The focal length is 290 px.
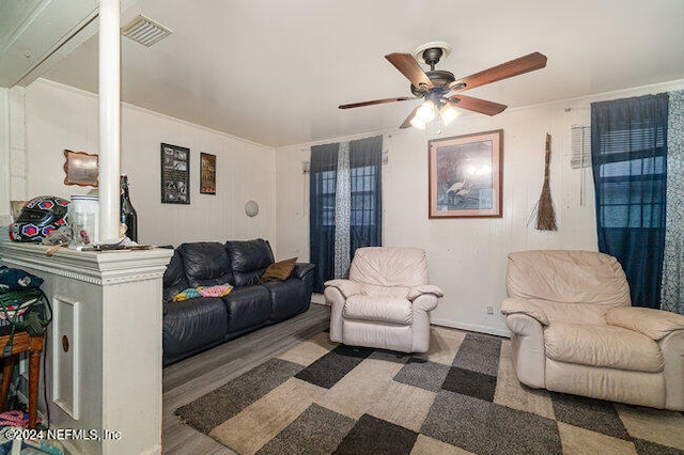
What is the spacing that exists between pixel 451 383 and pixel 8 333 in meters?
2.65

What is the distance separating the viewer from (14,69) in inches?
80.2

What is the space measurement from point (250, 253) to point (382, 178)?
2018 mm

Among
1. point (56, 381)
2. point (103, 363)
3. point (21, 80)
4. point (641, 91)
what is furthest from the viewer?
point (641, 91)

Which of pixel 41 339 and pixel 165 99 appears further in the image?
pixel 165 99

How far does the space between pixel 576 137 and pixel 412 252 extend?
198 cm

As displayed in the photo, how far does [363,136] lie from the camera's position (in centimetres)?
407

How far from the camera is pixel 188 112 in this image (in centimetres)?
332

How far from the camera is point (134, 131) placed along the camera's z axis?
10.3 ft

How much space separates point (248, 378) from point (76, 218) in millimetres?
1611

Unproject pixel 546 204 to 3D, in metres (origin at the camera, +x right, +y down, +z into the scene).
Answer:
(2.10, -0.24, 2.98)

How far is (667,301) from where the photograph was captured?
98.3 inches

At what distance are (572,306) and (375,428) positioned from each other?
201 cm

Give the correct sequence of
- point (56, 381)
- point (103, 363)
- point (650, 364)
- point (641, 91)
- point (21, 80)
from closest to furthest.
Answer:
point (103, 363) < point (56, 381) < point (650, 364) < point (21, 80) < point (641, 91)

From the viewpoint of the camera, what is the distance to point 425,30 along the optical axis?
1861 mm

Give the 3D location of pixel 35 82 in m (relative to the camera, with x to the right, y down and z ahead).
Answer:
(-2.66, -1.26, 2.52)

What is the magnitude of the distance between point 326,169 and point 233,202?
143 cm

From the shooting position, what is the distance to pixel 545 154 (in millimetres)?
3002

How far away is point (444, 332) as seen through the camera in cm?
329

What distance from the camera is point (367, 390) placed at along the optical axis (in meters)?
2.11

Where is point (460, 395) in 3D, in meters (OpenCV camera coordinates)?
(0.83, 1.18, 2.05)

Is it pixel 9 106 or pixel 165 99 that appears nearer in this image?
pixel 9 106
